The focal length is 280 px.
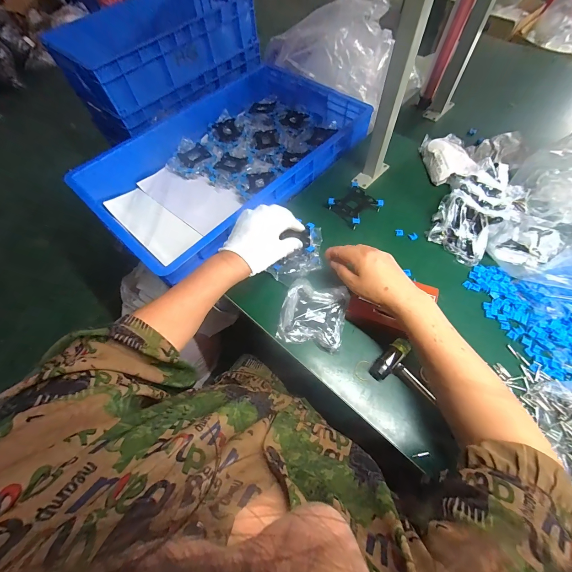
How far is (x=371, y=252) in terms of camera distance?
0.416 meters

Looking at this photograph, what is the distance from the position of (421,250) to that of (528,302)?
0.197 metres

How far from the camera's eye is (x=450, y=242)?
54.7 centimetres

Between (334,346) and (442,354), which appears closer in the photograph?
(442,354)

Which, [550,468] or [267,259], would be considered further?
[267,259]

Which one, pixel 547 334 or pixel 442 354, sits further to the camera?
pixel 547 334

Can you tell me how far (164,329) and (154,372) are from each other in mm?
56

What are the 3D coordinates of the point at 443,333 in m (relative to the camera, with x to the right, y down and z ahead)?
(0.203, 0.061, 0.361)

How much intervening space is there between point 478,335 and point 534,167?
1.412 feet

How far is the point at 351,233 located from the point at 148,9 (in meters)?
1.215

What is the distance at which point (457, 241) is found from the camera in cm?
54.1

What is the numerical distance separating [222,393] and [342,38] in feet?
2.720

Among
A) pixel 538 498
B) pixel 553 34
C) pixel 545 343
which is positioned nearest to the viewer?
pixel 538 498

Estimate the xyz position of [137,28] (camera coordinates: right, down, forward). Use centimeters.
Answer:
(-55.9, -97.0, 105.4)

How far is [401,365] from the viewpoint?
1.448ft

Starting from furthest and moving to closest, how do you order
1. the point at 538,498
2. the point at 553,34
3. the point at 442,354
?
the point at 553,34 → the point at 442,354 → the point at 538,498

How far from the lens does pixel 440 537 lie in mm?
230

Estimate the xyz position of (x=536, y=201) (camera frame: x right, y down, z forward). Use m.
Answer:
(0.530, -0.179, 0.592)

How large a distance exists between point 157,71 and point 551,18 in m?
2.356

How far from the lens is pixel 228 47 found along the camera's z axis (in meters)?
1.015

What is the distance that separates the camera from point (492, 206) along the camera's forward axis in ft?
1.714

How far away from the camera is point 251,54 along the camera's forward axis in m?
1.101

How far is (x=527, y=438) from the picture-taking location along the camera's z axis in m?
0.297
